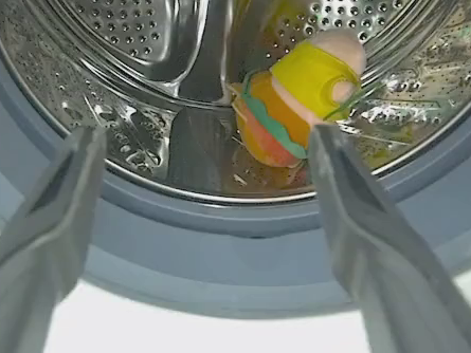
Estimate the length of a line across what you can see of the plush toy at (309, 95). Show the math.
True size ≈ 15.2 cm
Edge pixels: (241, 139), (364, 61)
Apparent size = sqrt((364 - 241)^2 + (139 - 61)^2) = 146 px
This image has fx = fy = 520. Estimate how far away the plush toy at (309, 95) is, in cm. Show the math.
Distance = focal length * true size / apparent size = 520 * 15.2 / 146 = 54.1 cm
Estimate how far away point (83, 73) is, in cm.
61.3
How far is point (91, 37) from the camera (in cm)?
63.4
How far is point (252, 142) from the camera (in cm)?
55.1
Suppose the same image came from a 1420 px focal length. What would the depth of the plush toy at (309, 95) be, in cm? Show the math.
Distance = focal length * true size / apparent size = 1420 * 15.2 / 146 = 147.8 cm
